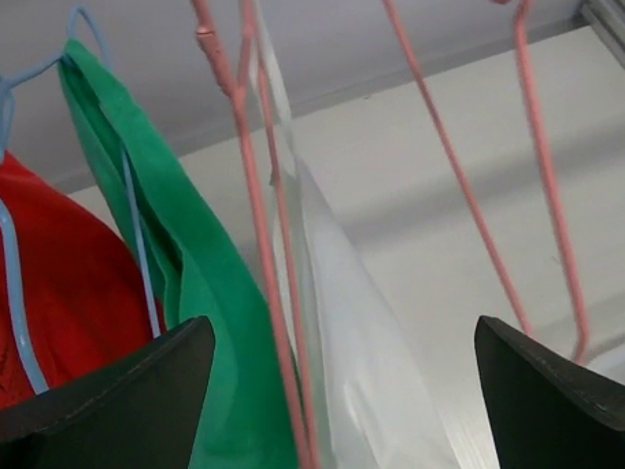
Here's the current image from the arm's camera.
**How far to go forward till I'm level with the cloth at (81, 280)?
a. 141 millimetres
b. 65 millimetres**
a

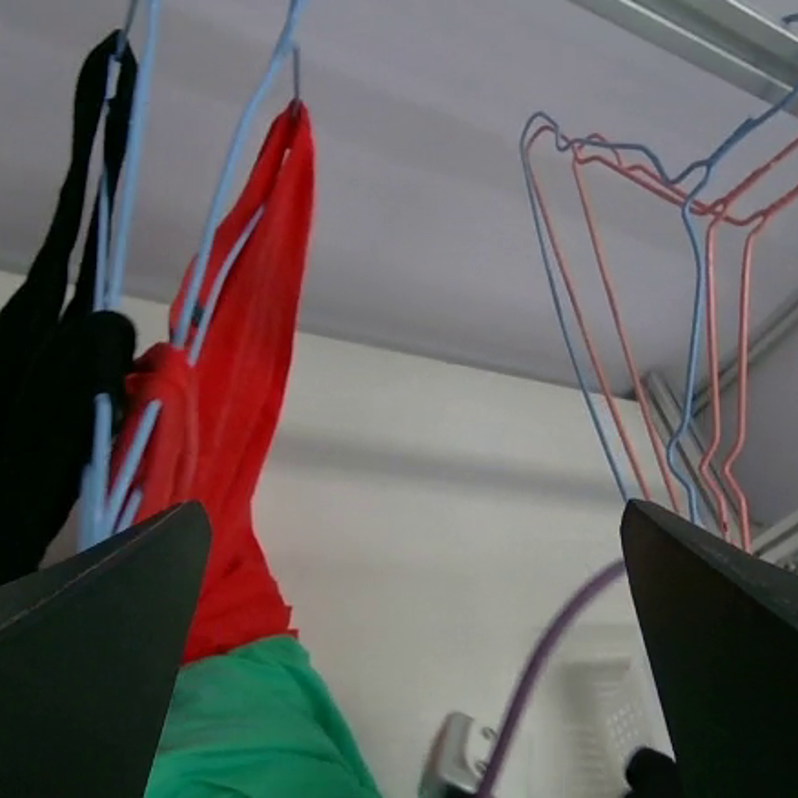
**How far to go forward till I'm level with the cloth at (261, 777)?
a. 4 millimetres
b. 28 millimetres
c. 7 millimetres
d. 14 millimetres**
b

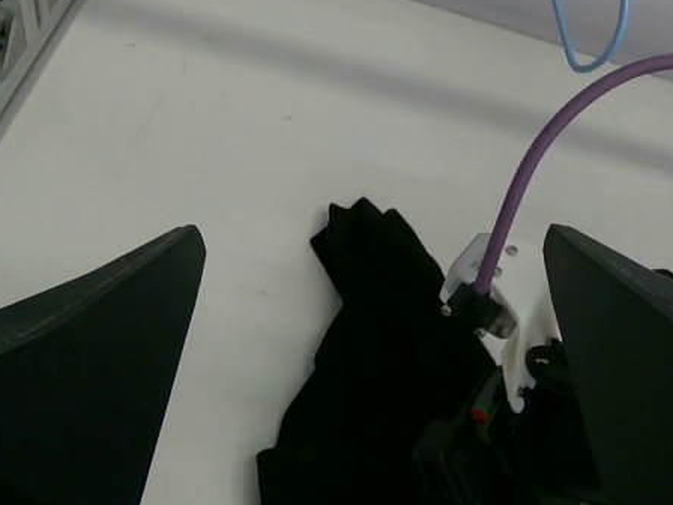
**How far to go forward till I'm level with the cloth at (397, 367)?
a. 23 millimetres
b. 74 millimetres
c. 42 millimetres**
b

